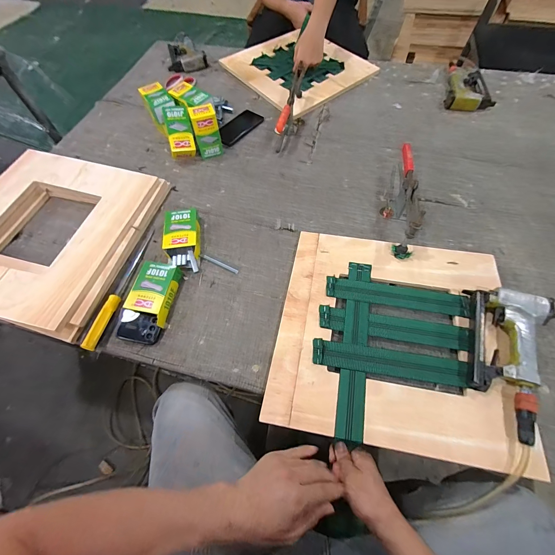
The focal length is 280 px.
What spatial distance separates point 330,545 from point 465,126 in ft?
3.420

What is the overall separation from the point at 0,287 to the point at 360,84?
1.141 m

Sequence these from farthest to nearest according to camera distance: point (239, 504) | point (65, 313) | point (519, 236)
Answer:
point (519, 236)
point (65, 313)
point (239, 504)

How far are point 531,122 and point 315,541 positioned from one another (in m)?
1.171

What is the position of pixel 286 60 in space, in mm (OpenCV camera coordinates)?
(30, -777, 1004)

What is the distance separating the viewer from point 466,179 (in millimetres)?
724

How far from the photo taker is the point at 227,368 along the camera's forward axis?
524 millimetres

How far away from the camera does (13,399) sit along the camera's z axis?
1014mm

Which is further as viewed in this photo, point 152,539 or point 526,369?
point 526,369

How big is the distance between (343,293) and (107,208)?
57.2cm

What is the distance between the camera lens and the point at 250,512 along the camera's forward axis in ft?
1.135

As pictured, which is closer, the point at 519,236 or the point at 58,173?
the point at 519,236

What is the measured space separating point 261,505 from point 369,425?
0.206 meters

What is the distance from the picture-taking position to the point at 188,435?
48.7 centimetres

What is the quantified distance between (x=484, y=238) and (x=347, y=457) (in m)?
0.553

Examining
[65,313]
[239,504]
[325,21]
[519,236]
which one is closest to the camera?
[239,504]

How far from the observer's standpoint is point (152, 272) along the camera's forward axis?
58.7 centimetres

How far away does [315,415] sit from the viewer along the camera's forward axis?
467 mm

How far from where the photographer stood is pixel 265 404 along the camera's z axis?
47.8 centimetres

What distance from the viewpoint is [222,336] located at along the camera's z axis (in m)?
0.552

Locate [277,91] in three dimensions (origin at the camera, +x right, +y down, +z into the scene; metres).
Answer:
(0.001, -0.615, 0.927)

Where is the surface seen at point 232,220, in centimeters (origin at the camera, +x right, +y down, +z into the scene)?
(-11.1, -14.1, 69.4)

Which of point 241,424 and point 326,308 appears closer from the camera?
point 326,308
